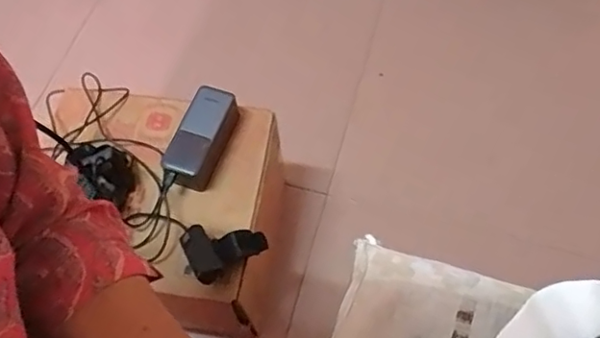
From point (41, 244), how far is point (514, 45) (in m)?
1.59

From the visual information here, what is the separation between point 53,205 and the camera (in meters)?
0.35

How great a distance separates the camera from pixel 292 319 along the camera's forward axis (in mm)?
855

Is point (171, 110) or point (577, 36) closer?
point (171, 110)

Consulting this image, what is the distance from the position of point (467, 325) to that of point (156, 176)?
1.612 ft

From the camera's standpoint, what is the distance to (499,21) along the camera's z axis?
1.70m

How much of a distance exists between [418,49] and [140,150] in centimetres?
124.9

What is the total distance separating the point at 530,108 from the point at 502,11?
30.9 centimetres

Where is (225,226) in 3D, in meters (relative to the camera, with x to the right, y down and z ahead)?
(-0.093, 0.072, 0.695)

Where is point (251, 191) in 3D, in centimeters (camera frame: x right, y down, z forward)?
(-6.3, 2.9, 71.9)

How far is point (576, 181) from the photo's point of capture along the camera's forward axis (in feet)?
5.03

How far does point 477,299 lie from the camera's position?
380 mm

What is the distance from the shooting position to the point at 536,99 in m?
1.63

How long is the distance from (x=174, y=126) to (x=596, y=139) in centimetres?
120.9

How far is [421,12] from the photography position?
175.6cm

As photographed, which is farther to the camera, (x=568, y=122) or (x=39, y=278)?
(x=568, y=122)

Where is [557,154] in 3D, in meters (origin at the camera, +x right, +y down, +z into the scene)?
(0.727, -0.042, 1.571)

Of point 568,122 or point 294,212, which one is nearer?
point 294,212

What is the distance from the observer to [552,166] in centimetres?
157.6

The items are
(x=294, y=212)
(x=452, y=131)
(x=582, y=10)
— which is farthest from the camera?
(x=452, y=131)

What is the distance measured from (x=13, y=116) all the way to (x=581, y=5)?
1582 mm

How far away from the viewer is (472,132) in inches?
68.08

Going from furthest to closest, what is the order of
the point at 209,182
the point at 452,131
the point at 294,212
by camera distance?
1. the point at 452,131
2. the point at 294,212
3. the point at 209,182
